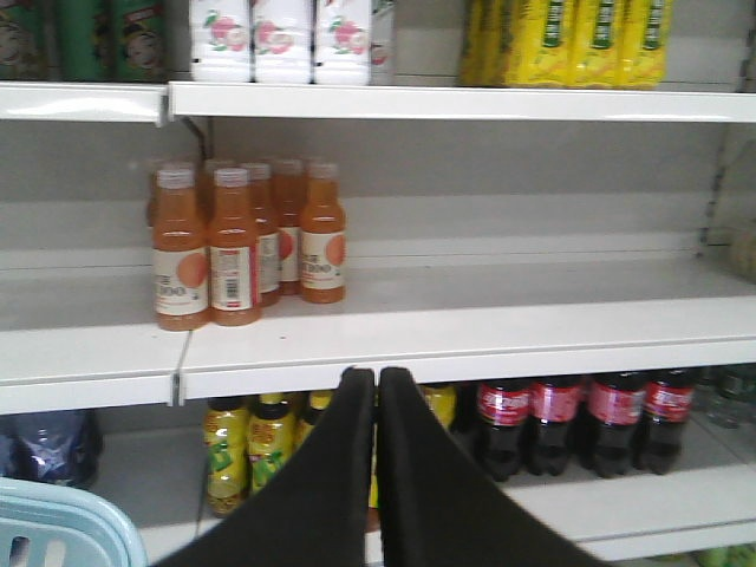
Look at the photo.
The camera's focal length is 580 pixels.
Question: In the eye-in-hand camera, how far vertically is the basket from the gripper's approach line, in metres? Return JSON. Positive means down.
Answer: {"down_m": 0.160}

Question: Quick one: is the basket leftward of the tool tip? Return JSON.
Answer: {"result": true}

Question: Along the approach axis only, how far from the fingertips to the basket, in metres? Return JSON.
Answer: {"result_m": 0.132}

